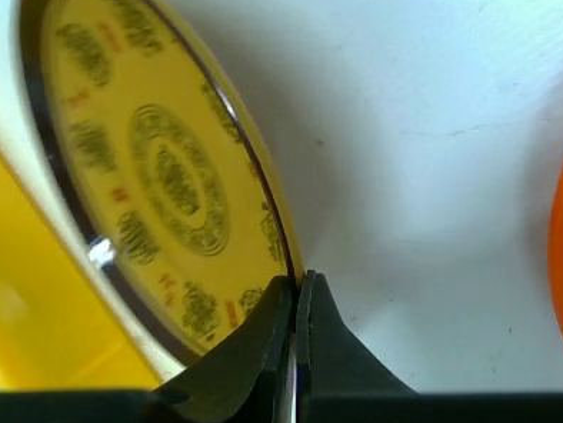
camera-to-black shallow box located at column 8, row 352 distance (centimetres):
no black shallow box in this image
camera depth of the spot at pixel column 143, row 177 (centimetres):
20.3
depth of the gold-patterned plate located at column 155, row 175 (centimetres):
19.9
